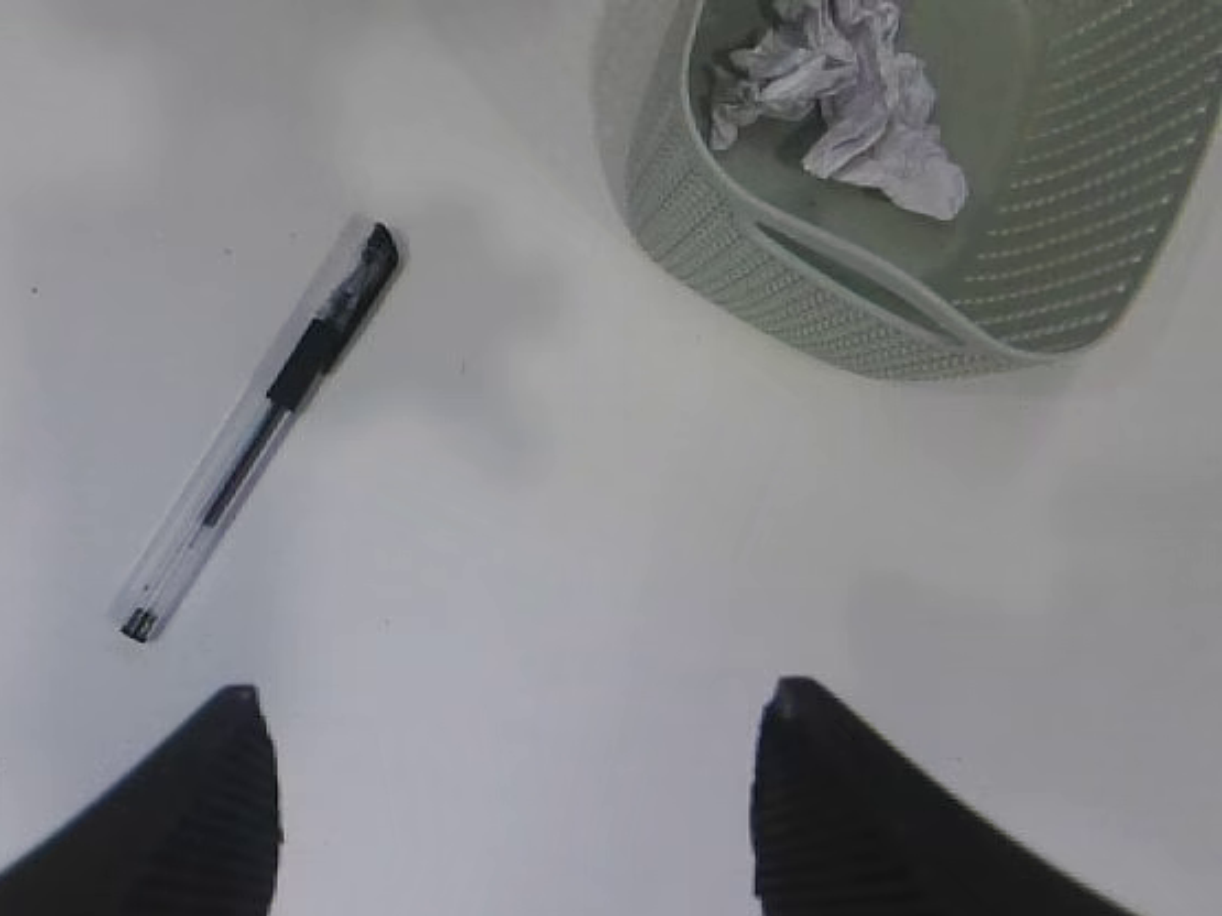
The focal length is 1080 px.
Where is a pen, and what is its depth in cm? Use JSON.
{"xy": [256, 428], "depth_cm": 33.9}
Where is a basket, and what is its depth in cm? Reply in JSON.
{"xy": [850, 307], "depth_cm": 31.0}
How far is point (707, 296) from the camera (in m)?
0.371
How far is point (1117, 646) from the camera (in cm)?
39.8
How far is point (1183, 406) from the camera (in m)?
0.417
